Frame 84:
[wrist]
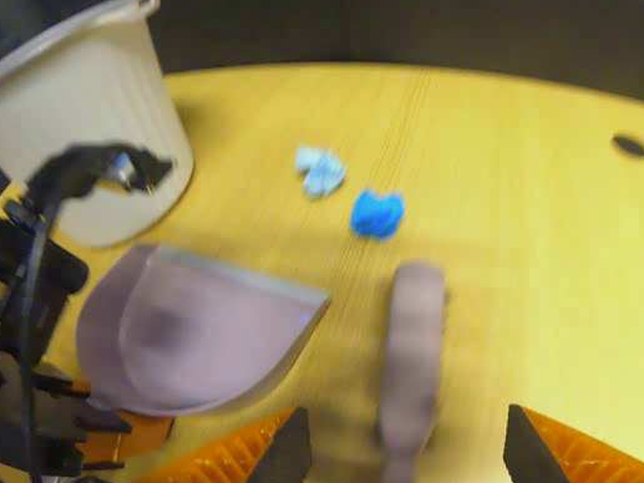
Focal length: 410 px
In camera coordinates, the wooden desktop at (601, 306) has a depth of 25 centimeters.
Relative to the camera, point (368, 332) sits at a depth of 28 centimeters.
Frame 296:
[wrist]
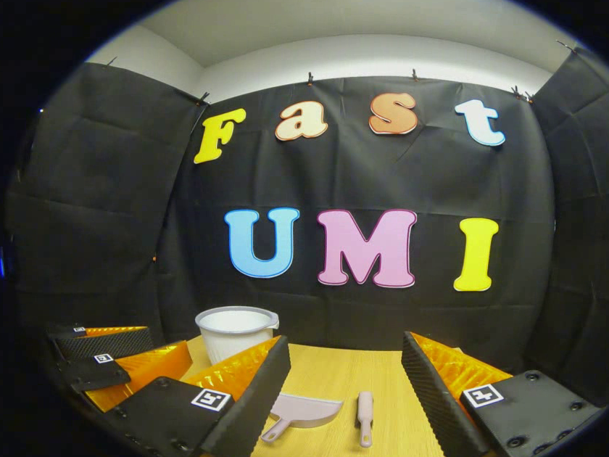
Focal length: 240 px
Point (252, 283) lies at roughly 85 centimeters from the camera.
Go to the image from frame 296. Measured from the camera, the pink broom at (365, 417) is 31 centimeters away.
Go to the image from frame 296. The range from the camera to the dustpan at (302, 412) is 37 centimeters.
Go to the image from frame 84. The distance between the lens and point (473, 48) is 44 centimeters.
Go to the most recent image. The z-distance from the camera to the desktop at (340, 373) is 55 centimeters.
